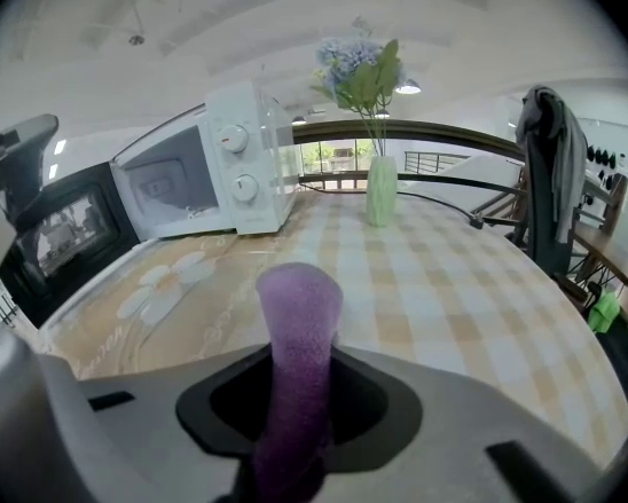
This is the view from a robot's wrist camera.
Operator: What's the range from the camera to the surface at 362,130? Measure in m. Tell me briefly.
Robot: Roughly 0.627 metres from the viewpoint.
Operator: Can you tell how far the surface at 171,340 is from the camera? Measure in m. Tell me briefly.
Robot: Depth: 0.123 metres.
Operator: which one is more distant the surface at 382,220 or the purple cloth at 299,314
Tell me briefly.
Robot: My answer is the surface at 382,220.
